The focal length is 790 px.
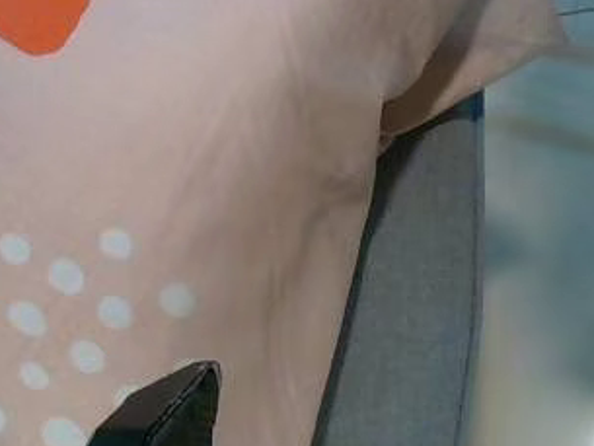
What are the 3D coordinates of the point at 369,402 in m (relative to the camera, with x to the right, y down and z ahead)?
(0.040, 0.098, 0.427)

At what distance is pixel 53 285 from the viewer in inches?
12.59

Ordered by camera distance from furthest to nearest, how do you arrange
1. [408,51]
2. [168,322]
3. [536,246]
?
[536,246] > [408,51] > [168,322]

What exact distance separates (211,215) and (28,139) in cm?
7.9

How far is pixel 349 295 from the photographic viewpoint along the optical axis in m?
0.442

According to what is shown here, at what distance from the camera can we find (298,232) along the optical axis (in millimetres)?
361

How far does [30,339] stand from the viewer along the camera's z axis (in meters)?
0.318

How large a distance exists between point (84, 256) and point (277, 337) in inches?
3.50

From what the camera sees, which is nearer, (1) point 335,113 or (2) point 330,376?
(1) point 335,113

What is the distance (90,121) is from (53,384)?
0.105m

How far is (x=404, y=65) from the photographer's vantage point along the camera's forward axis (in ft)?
1.290

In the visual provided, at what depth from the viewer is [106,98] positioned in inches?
13.28

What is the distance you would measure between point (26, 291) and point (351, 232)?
0.526 ft

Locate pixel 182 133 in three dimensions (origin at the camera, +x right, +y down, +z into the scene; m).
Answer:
(-0.045, -0.036, 0.333)

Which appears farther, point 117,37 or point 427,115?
point 427,115

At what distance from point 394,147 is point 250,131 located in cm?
15.7

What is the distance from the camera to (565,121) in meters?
0.886

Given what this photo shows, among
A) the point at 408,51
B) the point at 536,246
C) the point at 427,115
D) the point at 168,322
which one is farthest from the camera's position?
the point at 536,246

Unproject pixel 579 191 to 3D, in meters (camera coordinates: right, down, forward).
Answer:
(0.312, -0.035, 0.847)

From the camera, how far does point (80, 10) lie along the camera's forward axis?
1.160ft

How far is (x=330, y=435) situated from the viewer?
0.423m

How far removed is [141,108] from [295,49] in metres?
0.070

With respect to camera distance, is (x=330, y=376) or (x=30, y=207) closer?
(x=30, y=207)
